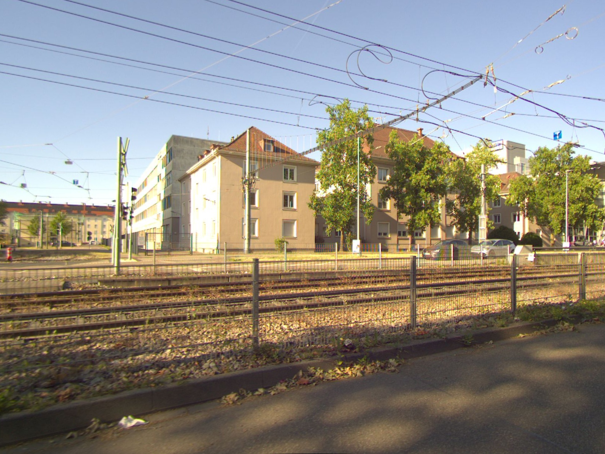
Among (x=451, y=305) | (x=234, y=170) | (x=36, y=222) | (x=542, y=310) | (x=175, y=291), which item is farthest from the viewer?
(x=36, y=222)

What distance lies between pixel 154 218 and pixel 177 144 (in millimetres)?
21007

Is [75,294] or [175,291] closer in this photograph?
[75,294]

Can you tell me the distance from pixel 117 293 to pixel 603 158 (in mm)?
96096

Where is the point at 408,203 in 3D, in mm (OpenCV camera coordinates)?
(13018, -2772, 45160)

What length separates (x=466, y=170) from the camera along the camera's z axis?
4717cm

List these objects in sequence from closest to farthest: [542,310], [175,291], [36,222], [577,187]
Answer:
[542,310], [175,291], [577,187], [36,222]

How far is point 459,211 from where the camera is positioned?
4984 centimetres

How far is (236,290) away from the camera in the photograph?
9469 millimetres

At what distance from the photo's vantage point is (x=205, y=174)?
42.1m

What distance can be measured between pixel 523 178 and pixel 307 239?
40.7 metres

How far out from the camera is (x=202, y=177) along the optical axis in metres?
44.0

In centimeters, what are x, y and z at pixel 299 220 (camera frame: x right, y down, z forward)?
(-33, -77, 4208)

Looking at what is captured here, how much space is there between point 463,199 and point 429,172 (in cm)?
769

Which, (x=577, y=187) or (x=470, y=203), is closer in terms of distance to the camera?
(x=470, y=203)

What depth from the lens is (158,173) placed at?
7437 centimetres

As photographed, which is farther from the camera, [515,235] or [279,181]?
[515,235]

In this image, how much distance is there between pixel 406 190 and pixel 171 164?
128ft

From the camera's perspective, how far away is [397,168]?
4303 centimetres

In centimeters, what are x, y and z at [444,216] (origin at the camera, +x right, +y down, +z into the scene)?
(2161, -160, 5608)

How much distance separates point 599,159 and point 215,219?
8300 cm

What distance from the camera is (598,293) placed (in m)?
8.31

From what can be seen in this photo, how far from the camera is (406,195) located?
4122cm
